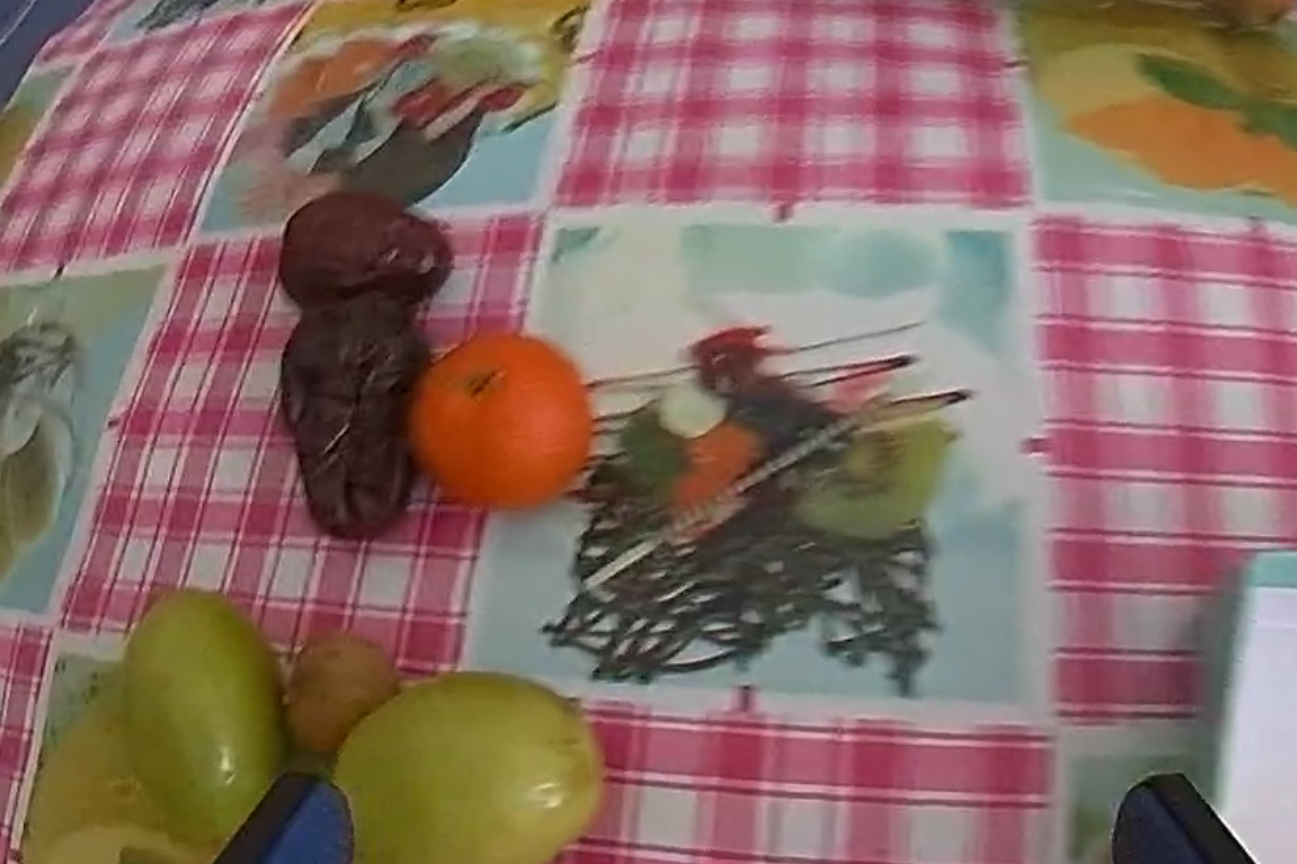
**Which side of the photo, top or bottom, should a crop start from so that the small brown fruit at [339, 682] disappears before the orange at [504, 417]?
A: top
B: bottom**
B: bottom

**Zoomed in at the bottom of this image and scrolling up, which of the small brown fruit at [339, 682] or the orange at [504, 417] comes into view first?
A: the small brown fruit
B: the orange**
A: the small brown fruit

